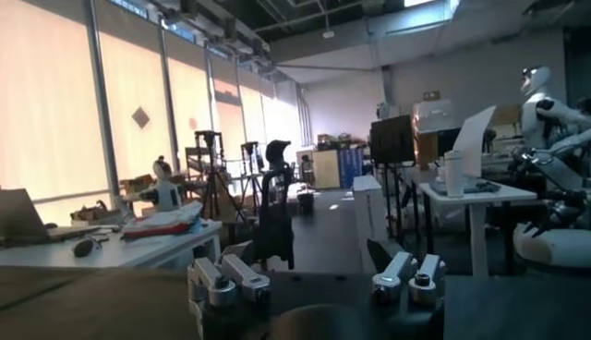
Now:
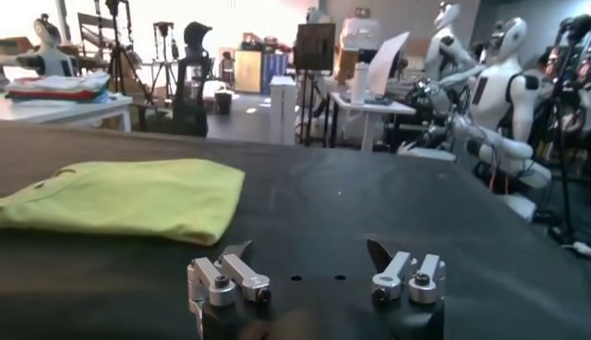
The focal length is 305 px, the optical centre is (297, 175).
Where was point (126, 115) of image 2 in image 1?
[216, 239]
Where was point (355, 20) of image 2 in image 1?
[425, 104]
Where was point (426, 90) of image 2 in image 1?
[533, 161]
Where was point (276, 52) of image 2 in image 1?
[351, 147]
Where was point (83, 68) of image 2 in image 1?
[188, 191]
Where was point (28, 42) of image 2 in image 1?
[150, 178]
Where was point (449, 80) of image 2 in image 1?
[563, 146]
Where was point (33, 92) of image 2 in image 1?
[141, 231]
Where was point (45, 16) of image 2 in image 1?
[161, 157]
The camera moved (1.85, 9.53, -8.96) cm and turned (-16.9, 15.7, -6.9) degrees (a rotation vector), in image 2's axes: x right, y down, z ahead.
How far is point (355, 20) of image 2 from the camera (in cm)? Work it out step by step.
In image 1: (425, 104)
Lens distortion: small
Corrected for the turn = (425, 104) rotated by (16.9, -15.7, 6.9) degrees = (356, 21)
Parallax in x = 356 - 355 = 1 px, too small to triangulate
Estimated depth ≈ 651.9 cm
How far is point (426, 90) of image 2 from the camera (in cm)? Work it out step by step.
In image 1: (533, 161)
Lens distortion: small
Corrected for the turn = (533, 161) rotated by (16.9, -15.7, 6.9) degrees = (432, 97)
Parallax in y = 97 - 90 = 7 px, too small to triangulate
Estimated depth ≈ 252.0 cm
